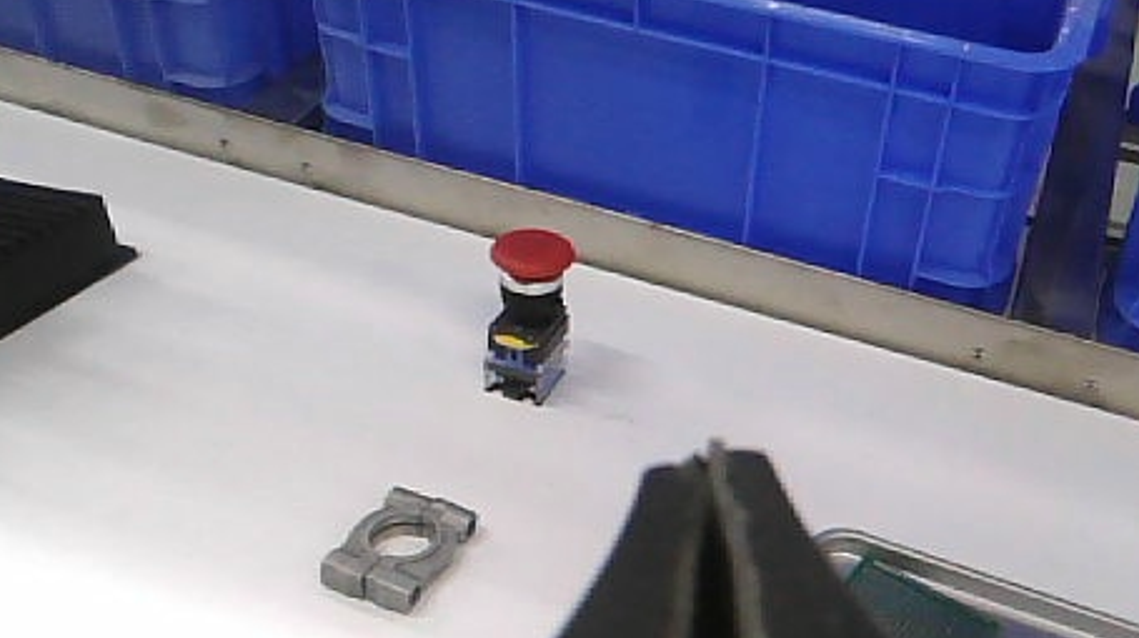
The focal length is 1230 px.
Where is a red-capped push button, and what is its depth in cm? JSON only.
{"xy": [534, 256], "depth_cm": 55.9}
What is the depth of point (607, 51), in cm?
63.6
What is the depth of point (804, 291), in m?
0.663
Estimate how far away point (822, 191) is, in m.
0.639
